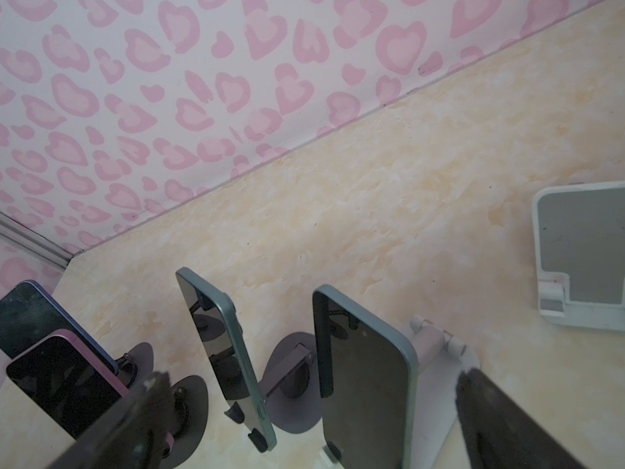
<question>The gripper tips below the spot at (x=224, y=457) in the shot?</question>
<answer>No.</answer>
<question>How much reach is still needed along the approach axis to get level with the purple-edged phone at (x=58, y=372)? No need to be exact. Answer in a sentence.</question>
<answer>Depth-wise, along the approach, the purple-edged phone at (x=58, y=372) lies in front of the fingers by 124 mm.</answer>
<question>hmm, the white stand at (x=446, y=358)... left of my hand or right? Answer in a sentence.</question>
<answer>Relative to my fingers, the white stand at (x=446, y=358) is on my right.</answer>
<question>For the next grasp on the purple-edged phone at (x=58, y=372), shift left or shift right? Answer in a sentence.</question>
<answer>The purple-edged phone at (x=58, y=372) lies to the gripper's left.</answer>
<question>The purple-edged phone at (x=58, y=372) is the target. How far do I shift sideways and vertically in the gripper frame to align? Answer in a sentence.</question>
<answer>The sideways and vertical offset from the gripper's axis to the purple-edged phone at (x=58, y=372) is 211 mm to the left and 154 mm down.</answer>
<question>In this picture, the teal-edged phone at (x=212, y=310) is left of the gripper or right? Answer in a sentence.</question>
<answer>To bring the tool in line with the teal-edged phone at (x=212, y=310), nudge it left.</answer>
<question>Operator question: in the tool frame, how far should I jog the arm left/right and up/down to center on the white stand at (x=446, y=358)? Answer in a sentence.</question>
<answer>In the gripper's frame, pointing the fingers straight at the white stand at (x=446, y=358) calls for a shift of 110 mm to the right and 131 mm down.</answer>
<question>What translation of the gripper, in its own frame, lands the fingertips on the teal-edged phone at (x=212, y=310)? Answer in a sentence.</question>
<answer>In the gripper's own frame, the offset from the fingertips to the teal-edged phone at (x=212, y=310) is 62 mm to the left, 66 mm down and 99 mm forward.</answer>
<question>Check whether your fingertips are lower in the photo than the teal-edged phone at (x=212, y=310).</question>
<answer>Yes.</answer>
